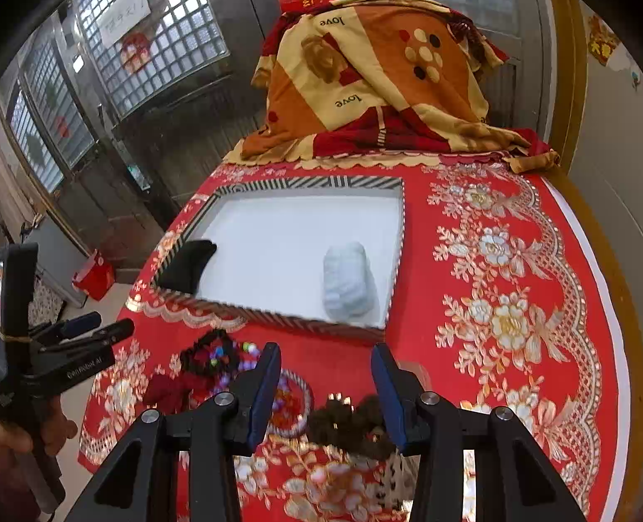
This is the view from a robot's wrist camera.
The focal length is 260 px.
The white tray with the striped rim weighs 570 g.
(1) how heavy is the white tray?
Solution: 570 g
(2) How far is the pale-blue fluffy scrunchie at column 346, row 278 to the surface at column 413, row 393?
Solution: 16.4 cm
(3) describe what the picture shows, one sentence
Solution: Gripper jaws reach toward a red floral cloth holding a white tray with a black and a pale blue item, some hair accessories and beads, and a folded patterned blanket at the back.
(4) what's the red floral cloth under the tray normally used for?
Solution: covering a table
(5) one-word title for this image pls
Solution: Tabletop
